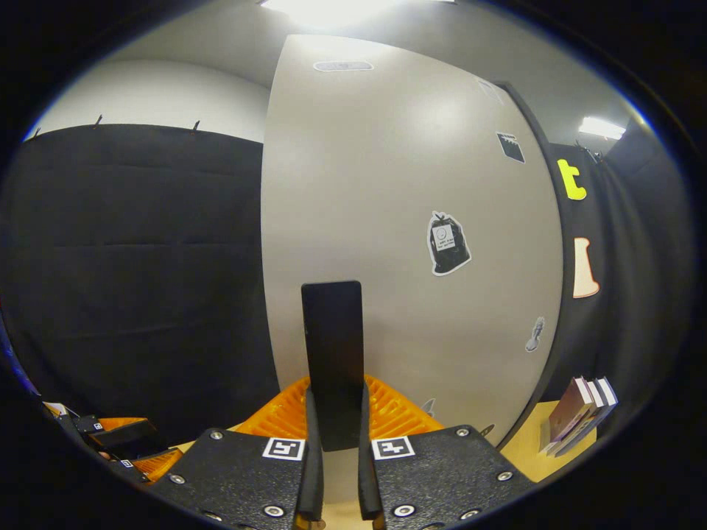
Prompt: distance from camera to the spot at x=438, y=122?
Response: Approx. 14.9 cm

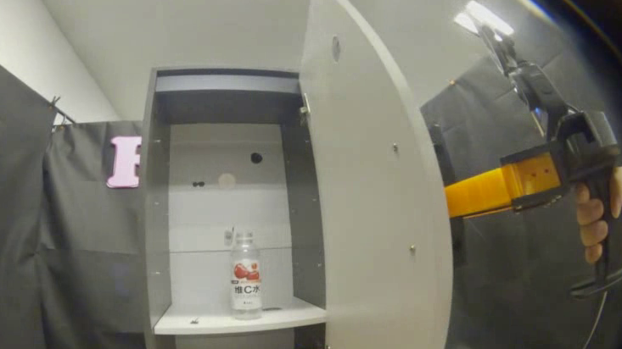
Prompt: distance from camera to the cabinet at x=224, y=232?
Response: Approx. 78.0 cm

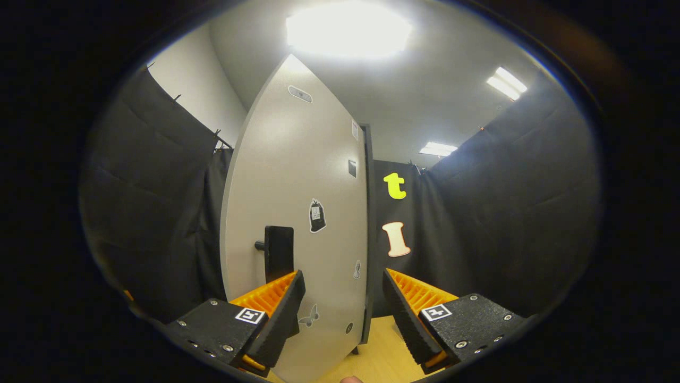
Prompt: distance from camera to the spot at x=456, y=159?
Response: Approx. 33.8 cm

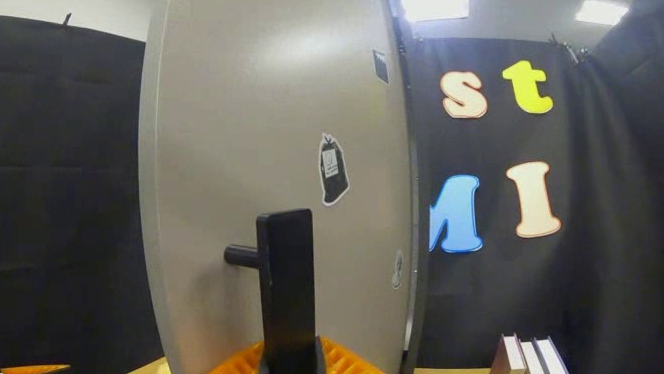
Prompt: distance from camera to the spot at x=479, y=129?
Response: Approx. 37.6 cm

